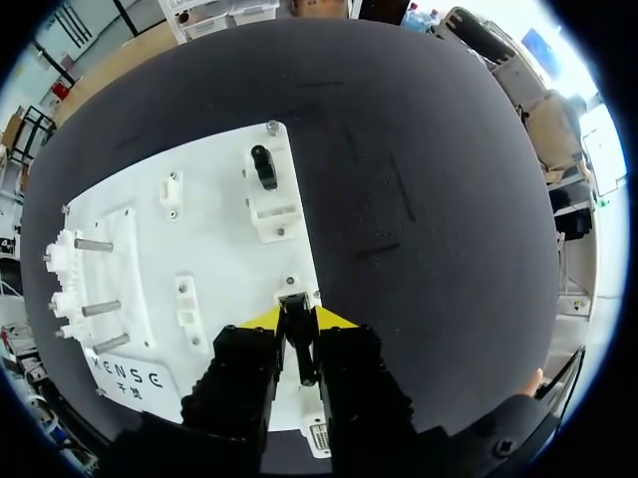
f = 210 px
> Work out how far the point at (355, 210) is from the camera's viewpoint. Report lengths in inches. Digits only.
5.9
> Say the depth of the white holder near (271, 211). Report lengths in inches. Digits only.
4.7
> How far apart are the point at (225, 315) and the white holder near (271, 211) in real space, point to point (inches)? Digits only.
3.1
> What depth would a depth sensor at the camera report for the point at (334, 132) (inches)? Digits only.
6.2
> checking depth order, the point at (374, 214) or the point at (225, 315) nearer the camera?
point at (225, 315)
> Say the depth of the point at (193, 160). Report lengths in inches. Digits only.
5.6
